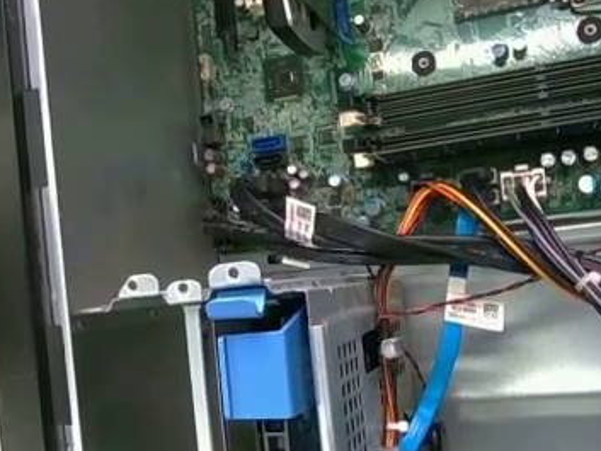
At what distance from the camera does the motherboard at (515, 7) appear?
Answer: 31.6 centimetres
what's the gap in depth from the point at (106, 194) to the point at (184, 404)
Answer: 6.2 centimetres
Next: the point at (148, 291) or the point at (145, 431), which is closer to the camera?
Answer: the point at (148, 291)
